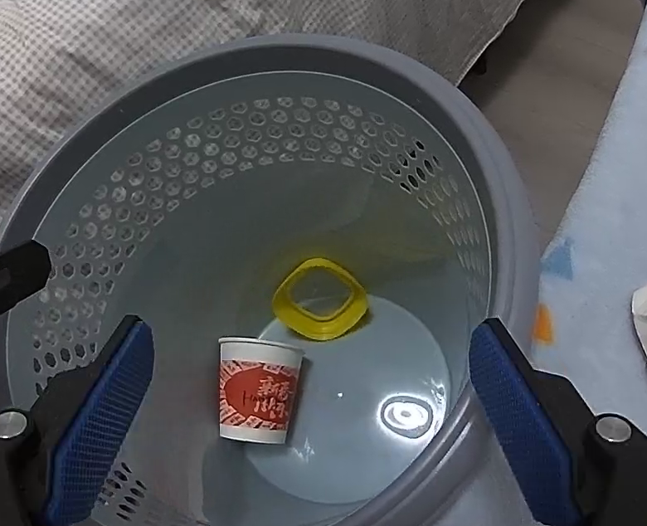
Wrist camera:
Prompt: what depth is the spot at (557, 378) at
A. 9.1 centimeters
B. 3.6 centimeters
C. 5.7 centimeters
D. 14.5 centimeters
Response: A

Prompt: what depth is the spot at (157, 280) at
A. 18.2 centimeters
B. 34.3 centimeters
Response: B

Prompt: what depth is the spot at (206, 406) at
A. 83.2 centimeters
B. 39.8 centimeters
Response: B

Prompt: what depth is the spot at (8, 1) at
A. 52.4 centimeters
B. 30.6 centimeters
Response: B

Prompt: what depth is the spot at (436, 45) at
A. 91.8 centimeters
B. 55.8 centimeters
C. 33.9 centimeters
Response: B

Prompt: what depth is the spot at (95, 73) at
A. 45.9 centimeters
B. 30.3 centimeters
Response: B

